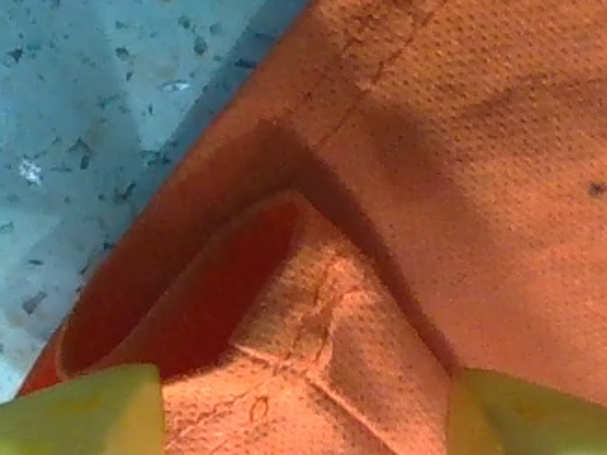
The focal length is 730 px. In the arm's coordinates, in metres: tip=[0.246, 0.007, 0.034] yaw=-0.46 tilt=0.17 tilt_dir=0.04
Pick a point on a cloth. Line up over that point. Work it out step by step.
Cloth: at (576, 106)
Spot straight below the gripper: (298, 382)
Offset right in the picture ≈ 0.043 m
Offset up in the picture ≈ 0.032 m
Picture right, in the arm's axes = (cos(yaw), sin(yaw)) = (cos(-0.46), sin(-0.46)) = (0.896, -0.444)
Picture up, in the arm's axes = (-sin(yaw), cos(yaw)) = (0.444, 0.896)
Move = offset right × picture right + offset up × picture up = 0.043 × (0.896, -0.444) + 0.032 × (0.444, 0.896) = (0.053, 0.010) m
Goal = tip + move = (0.246, 0.007) + (0.053, 0.010) = (0.299, 0.017) m
Length of the move = √(0.053² + 0.010²) = 0.054 m
Lined up before the move (within 0.02 m)? 0.054 ≥ 0.02, so no
